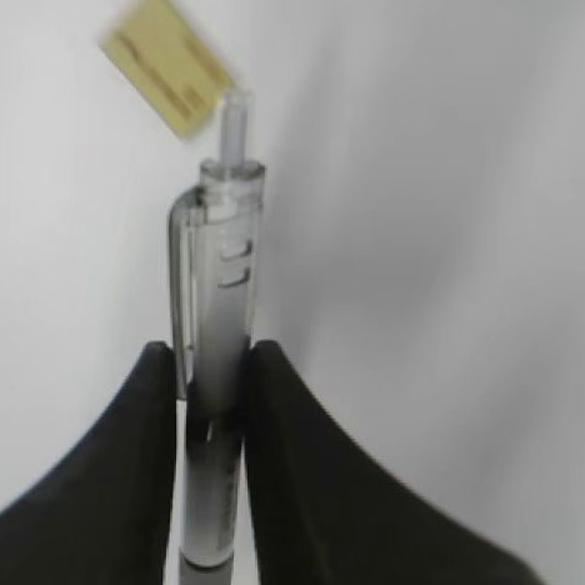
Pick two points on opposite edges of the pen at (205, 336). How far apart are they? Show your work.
True size ≈ 1.4 cm
Endpoints: (173, 334), (249, 340)
Size in the image = √((249 - 173)² + (340 - 334)²) = 76 px
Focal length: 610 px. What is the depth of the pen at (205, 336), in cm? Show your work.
Distance = focal length × true size / size in the image = 610 × 1.4 / 76 = 11.2 cm
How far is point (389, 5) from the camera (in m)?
0.165
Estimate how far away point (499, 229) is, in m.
0.188
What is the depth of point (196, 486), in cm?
11.9
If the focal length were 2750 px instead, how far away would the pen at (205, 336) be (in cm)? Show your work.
Distance = focal length × true size / size in the image = 2750 × 1.4 / 76 = 50.7 cm
